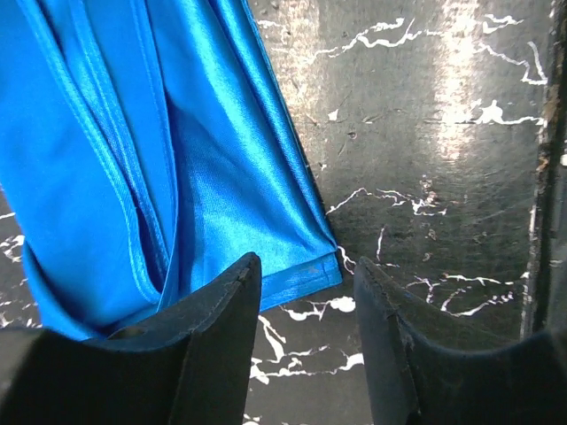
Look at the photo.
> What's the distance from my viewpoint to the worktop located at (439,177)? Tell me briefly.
Maybe 18.1 cm.
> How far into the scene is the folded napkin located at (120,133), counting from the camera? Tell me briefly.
20.4 cm or so.
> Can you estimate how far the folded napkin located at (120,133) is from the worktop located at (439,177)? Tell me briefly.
Just about 16.3 cm.
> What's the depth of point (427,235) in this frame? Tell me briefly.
Approximately 18.6 cm.
